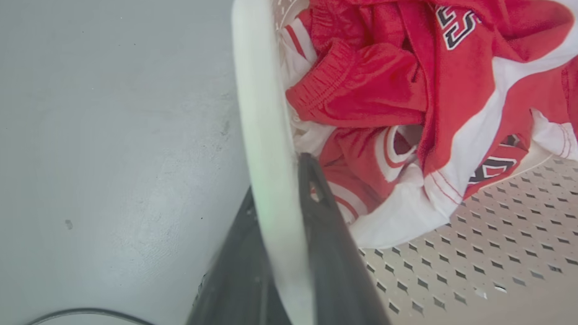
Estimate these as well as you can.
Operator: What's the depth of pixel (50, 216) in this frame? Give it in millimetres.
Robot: 321 millimetres.
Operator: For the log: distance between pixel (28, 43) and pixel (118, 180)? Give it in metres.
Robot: 0.158 metres.
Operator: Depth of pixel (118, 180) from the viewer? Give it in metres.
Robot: 0.314 metres.
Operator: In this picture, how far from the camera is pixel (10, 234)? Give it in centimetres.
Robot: 32.3 centimetres.
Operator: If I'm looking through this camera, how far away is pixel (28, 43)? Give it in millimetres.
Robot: 284 millimetres.
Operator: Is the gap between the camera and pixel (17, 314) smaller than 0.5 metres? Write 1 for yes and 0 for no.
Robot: 1
